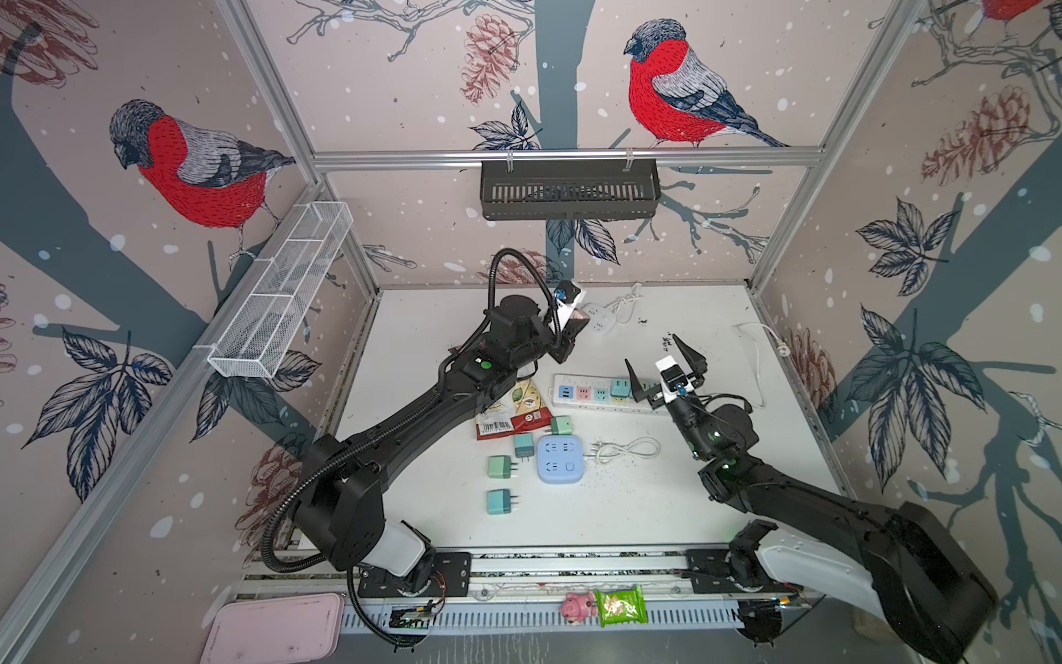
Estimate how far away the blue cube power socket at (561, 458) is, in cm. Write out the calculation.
Edge pixels: (561, 434), (561, 483)
Actual span: about 10.1 cm
Apparent span = 483 - 434 = 49 px
Focal length: about 400 px
Distance from the camera = focal length * actual span / apparent span = 400 * 10.1 / 49 = 82.4 cm
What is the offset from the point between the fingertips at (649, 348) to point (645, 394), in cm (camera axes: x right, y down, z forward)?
-2.4, 7.4, -6.0
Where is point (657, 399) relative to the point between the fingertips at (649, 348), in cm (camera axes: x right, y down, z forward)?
-0.3, 8.3, -6.1
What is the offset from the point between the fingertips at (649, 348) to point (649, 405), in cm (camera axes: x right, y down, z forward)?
-1.5, 9.4, -5.6
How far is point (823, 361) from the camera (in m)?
0.97
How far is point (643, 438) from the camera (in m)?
0.92
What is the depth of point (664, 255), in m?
1.20
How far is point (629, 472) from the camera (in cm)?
87.5
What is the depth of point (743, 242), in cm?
116.1
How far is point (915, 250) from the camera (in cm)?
69.9
